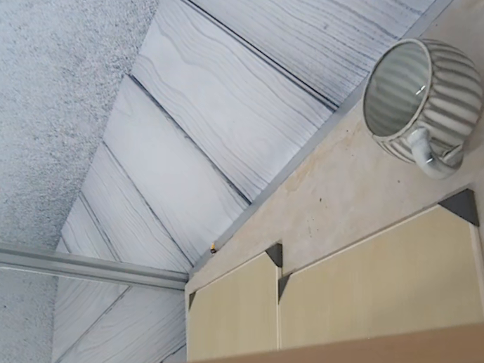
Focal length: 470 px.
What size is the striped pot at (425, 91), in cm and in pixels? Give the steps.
Physical size ~ 10.5 cm
Edges: (368, 81), (475, 124)
Size in pixels = sqrt((475 - 368)**2 + (124 - 81)**2) = 115 px
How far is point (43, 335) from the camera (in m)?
0.816
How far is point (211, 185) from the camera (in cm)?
75.1
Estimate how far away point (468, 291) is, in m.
0.403
